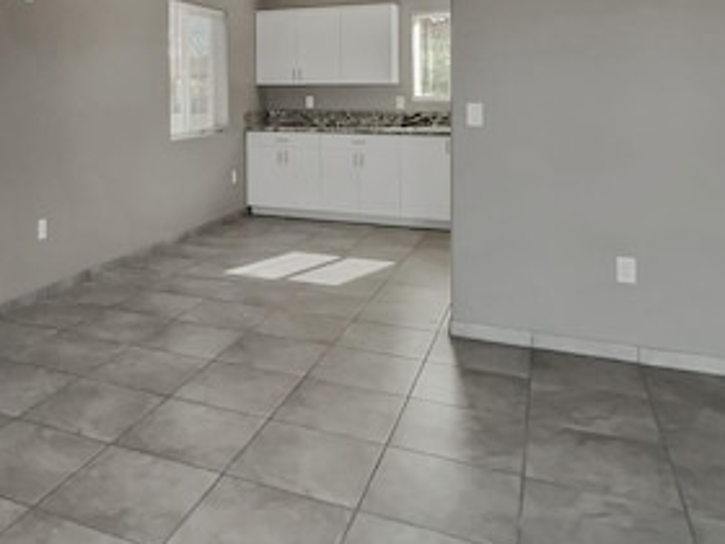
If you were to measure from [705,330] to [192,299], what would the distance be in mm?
2632

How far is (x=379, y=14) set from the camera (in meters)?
7.30

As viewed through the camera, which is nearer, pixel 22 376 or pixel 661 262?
pixel 22 376

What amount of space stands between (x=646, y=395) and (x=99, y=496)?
2.36m

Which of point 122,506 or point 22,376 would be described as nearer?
point 122,506

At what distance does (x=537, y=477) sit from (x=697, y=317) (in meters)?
1.52

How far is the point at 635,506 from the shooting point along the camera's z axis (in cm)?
268

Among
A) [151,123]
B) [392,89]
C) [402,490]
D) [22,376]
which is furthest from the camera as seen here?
[392,89]

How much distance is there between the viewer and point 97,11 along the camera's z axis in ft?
15.2

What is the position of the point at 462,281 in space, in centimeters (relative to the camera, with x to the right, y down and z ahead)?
(47, 2, 413)

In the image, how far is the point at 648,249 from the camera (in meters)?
3.89

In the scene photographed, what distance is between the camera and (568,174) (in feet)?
12.9

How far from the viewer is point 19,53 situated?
12.7ft

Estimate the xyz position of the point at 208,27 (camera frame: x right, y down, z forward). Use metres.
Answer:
(-1.45, -2.32, 6.73)

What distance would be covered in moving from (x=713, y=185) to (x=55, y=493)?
10.1ft

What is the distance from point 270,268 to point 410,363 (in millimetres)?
2006

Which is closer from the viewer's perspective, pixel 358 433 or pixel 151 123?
pixel 358 433

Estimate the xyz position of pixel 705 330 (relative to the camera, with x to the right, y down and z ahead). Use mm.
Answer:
(1477, 225, 3908)

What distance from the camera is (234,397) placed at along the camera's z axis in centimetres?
320

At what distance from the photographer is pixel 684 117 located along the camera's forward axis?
3748 mm

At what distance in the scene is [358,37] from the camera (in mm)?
7380

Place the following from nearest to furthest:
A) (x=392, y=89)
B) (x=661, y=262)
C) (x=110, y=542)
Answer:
(x=110, y=542)
(x=661, y=262)
(x=392, y=89)

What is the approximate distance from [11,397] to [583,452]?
87.3 inches
